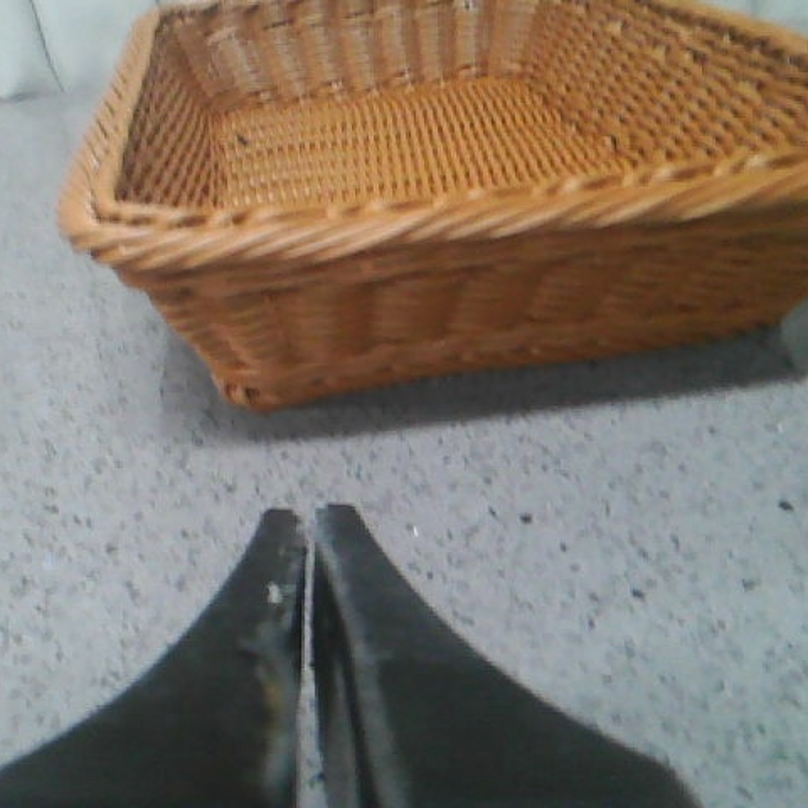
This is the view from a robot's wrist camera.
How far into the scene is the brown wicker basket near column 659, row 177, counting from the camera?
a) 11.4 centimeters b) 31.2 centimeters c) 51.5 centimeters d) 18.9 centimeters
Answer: d
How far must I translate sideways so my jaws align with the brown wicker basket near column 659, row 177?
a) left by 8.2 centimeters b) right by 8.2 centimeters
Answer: b
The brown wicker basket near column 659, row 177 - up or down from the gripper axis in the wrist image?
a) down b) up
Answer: b
